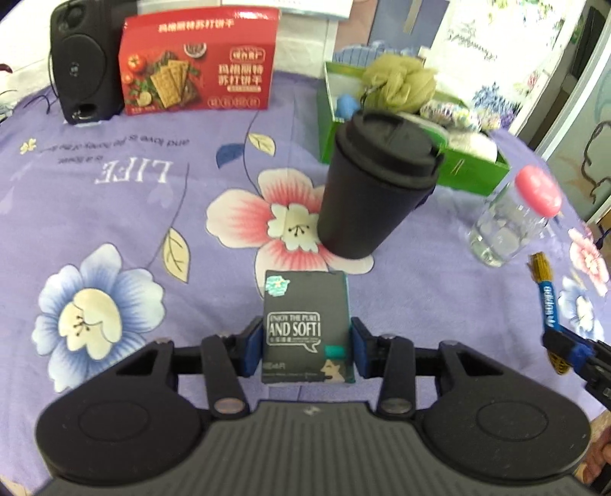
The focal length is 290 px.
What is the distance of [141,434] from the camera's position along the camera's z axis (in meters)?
0.042

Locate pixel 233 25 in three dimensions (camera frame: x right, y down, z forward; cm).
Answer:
(-10.8, -30.3, 27.7)

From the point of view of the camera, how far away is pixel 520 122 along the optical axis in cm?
53.0

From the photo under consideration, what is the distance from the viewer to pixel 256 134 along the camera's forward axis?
1.144ft

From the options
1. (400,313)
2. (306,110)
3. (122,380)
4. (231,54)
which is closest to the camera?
(122,380)

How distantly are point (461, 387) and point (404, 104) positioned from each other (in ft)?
1.266

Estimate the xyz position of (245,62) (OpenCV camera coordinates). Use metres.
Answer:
(-0.094, -0.261, 0.316)

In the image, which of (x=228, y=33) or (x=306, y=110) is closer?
(x=228, y=33)

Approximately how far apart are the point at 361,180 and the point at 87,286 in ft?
0.784

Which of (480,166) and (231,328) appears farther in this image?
(480,166)

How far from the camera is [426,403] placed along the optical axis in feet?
0.632

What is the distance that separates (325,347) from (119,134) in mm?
388

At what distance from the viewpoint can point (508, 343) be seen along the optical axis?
24.4 centimetres

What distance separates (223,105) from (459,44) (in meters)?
0.456

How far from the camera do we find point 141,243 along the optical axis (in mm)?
223

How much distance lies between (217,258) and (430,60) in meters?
0.511

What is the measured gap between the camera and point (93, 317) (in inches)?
6.79

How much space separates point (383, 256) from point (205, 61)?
34.4 centimetres

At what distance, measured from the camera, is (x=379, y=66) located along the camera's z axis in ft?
1.147

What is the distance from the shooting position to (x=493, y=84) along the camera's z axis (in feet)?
1.467

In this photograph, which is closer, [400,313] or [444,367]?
[444,367]

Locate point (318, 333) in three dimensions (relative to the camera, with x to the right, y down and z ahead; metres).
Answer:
(0.002, 0.038, 0.133)

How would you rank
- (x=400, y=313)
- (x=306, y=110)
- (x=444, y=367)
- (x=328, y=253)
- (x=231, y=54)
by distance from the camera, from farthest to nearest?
(x=306, y=110)
(x=231, y=54)
(x=328, y=253)
(x=400, y=313)
(x=444, y=367)
